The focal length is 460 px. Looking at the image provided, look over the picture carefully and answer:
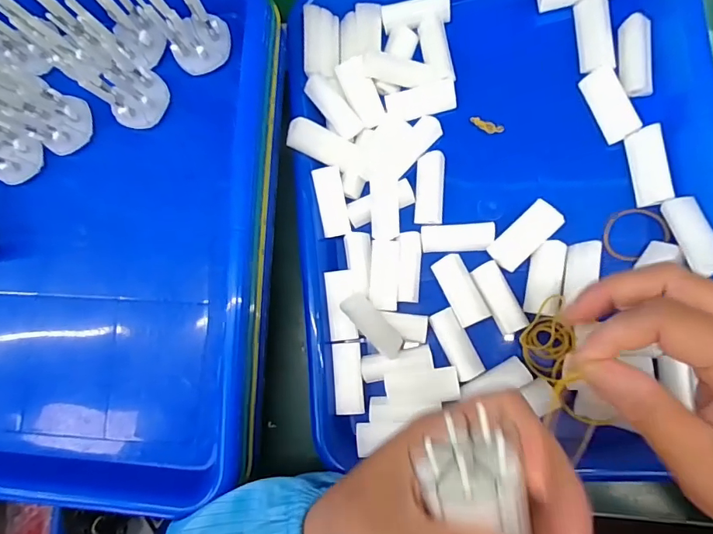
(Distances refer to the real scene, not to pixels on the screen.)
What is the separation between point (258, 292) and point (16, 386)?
176 millimetres

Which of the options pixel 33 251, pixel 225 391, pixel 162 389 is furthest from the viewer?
pixel 33 251

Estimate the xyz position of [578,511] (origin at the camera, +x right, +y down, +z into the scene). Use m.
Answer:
(0.082, 0.091, 0.167)

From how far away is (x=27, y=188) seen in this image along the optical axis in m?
0.310

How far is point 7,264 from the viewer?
1.020 ft

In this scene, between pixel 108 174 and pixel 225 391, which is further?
pixel 108 174

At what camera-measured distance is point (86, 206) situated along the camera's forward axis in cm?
30.9

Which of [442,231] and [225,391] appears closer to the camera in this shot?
[225,391]

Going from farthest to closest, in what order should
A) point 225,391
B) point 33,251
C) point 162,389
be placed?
point 33,251 > point 162,389 > point 225,391

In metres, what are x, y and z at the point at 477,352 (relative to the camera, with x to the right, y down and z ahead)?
(0.076, 0.055, 0.290)

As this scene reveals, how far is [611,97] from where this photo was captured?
0.952ft

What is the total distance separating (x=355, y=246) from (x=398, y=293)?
43mm

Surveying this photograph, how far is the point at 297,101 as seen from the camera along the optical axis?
31.3cm

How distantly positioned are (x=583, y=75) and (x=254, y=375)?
27.9cm

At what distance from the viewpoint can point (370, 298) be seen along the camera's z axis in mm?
290

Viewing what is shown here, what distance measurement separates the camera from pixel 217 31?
0.294 meters

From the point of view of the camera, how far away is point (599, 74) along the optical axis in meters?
0.292

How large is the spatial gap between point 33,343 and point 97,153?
0.441ft

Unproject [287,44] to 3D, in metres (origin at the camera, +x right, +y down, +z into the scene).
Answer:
(-0.049, -0.154, 0.322)

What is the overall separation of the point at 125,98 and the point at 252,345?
174 millimetres

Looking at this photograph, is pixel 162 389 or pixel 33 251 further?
pixel 33 251

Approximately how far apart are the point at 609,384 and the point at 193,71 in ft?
0.962

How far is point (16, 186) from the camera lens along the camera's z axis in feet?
1.012
